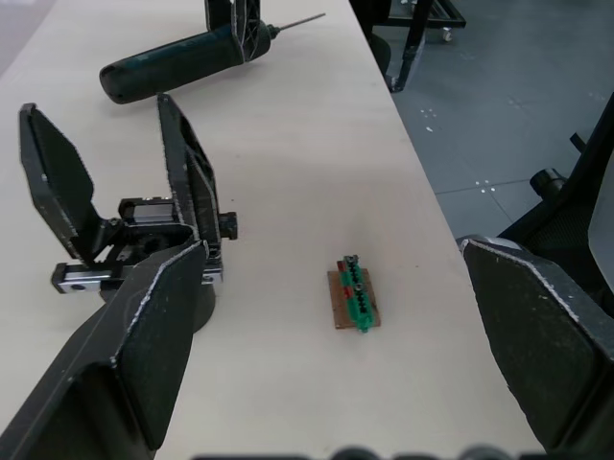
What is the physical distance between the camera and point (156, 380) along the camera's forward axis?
69 mm

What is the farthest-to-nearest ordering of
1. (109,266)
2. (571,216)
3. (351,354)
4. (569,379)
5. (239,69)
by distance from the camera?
1. (571,216)
2. (239,69)
3. (351,354)
4. (109,266)
5. (569,379)

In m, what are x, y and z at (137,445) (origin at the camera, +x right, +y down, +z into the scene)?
(-0.028, 0.038, 0.066)

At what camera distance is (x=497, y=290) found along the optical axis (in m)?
0.08

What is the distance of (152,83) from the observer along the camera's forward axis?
0.33 metres

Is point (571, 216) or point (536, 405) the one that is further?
point (571, 216)

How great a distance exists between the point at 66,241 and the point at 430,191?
24.6 cm

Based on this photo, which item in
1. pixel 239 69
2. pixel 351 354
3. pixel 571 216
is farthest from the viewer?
pixel 571 216

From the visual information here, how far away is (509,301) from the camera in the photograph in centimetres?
7.8

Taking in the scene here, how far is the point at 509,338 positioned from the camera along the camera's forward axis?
0.08 meters

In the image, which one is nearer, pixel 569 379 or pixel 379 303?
pixel 569 379

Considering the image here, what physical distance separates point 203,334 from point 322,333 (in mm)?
68

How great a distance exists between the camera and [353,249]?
10.20 inches

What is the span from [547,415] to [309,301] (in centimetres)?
17.0

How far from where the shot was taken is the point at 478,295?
0.09 m

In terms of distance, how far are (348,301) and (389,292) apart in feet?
0.10

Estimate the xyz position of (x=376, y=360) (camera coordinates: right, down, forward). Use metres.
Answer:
(0.042, 0.075, 0.211)

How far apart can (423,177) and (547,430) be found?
0.26 meters

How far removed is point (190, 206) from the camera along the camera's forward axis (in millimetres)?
150

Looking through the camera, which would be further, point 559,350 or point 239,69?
point 239,69

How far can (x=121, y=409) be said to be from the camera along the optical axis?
0.06 metres

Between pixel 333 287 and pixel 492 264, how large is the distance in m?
0.16

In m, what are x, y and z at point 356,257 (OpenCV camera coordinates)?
(0.034, 0.019, 0.237)
